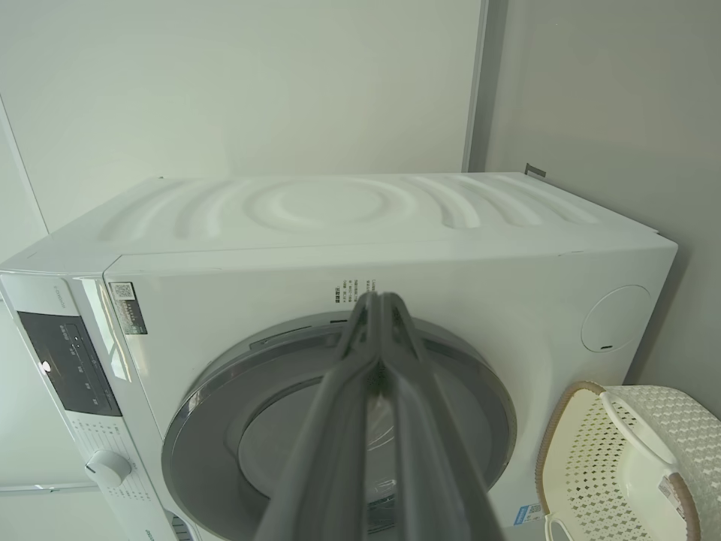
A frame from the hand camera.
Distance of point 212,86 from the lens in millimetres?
781

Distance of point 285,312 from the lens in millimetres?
392

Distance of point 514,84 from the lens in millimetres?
839

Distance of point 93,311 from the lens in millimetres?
350

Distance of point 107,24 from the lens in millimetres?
698

